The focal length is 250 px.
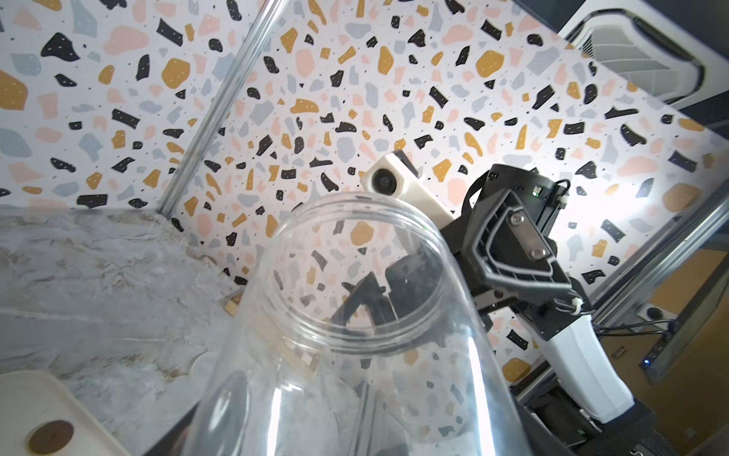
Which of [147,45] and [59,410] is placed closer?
[59,410]

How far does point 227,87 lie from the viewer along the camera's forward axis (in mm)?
653

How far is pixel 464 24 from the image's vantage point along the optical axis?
1.972ft

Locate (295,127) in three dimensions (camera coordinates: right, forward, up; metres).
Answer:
(-0.170, 0.669, 0.270)

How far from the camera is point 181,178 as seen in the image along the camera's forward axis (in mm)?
695

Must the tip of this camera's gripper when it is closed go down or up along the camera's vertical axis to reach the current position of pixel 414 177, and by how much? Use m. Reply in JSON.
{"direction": "up", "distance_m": 0.097}

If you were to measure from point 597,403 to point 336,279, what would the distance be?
1.247 feet

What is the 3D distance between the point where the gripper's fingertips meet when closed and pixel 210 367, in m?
0.467

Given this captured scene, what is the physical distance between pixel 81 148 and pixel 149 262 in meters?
0.230

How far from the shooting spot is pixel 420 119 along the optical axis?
2.068 ft

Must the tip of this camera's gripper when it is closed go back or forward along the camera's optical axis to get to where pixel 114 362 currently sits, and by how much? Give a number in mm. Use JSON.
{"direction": "forward", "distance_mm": 265}

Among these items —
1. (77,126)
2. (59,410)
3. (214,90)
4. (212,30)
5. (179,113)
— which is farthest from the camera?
(214,90)

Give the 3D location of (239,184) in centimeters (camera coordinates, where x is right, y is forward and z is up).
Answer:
(-33.2, 70.2, 13.7)

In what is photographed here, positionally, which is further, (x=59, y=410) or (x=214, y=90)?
(x=214, y=90)

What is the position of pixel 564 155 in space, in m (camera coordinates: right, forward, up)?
(0.476, 0.595, 0.180)

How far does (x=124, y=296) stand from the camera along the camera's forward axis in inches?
17.44

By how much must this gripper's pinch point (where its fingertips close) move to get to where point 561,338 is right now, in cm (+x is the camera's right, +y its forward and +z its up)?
(20.7, 16.7, -4.6)

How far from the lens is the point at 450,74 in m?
0.614

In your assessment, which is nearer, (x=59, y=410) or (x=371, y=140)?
(x=59, y=410)

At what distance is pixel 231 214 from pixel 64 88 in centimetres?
36.2

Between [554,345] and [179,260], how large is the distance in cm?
70.9

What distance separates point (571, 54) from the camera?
0.580 meters

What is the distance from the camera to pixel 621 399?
11.56 inches

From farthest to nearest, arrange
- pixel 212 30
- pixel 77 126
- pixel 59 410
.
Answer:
pixel 212 30
pixel 77 126
pixel 59 410

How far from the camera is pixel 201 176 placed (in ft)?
2.339

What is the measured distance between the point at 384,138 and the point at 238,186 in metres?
0.413

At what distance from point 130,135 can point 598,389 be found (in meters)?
0.878
